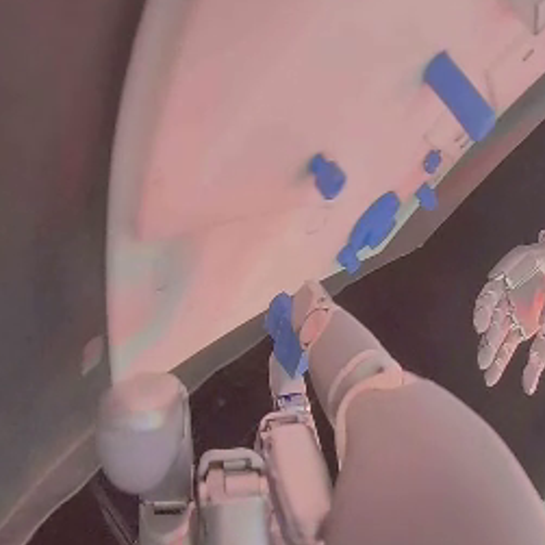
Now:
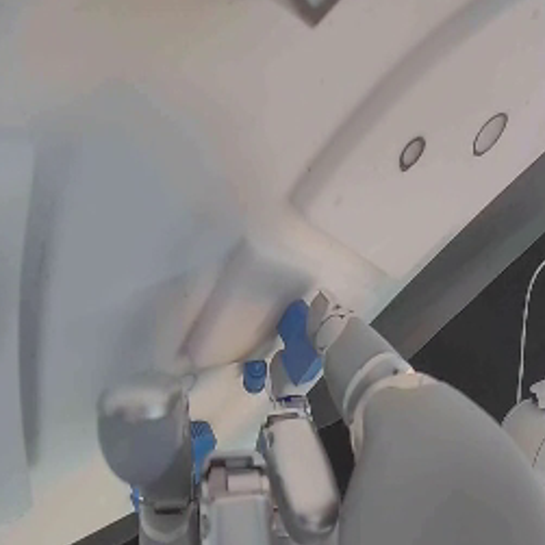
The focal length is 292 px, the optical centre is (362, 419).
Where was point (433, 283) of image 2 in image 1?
[503, 123]
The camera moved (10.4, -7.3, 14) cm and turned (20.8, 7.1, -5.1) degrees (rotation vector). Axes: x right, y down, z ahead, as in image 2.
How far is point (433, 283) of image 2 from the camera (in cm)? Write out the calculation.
Same point in image 1: (503, 123)
Lens distortion: too large to triangulate
Estimated depth ≈ 28.2 cm
